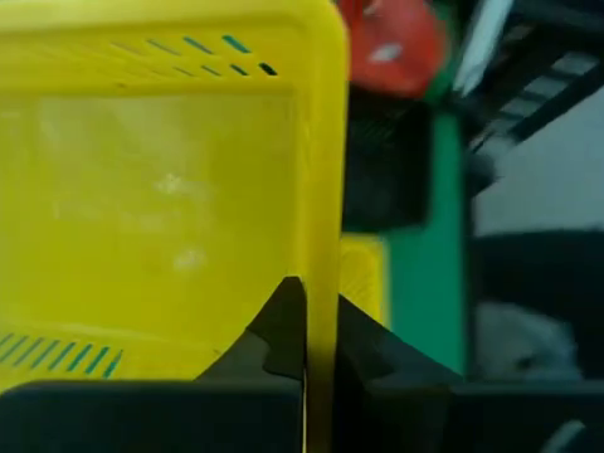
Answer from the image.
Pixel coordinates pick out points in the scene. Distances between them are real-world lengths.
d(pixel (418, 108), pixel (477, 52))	0.069 metres
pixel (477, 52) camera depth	0.380 metres
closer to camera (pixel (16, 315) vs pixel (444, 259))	Pixel (16, 315)
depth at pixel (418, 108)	0.387 metres
